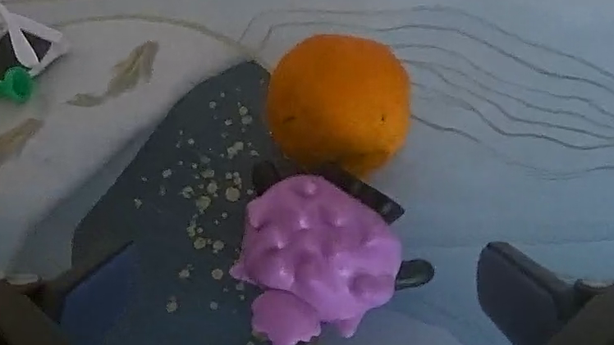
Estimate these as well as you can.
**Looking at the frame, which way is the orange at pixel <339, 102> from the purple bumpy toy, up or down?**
up

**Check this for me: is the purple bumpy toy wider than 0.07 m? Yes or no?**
No

